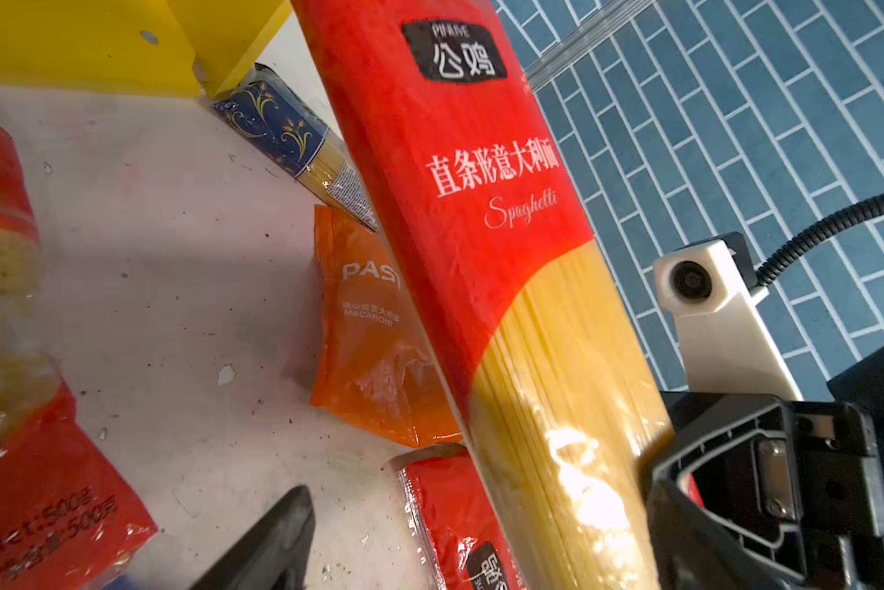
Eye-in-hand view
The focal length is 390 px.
Measured against the claw, the orange bag near (x=378, y=384) lies left.
Moving straight along its axis, the tool tip reaches the level of the orange bag near (x=378, y=384) after 15 centimetres.
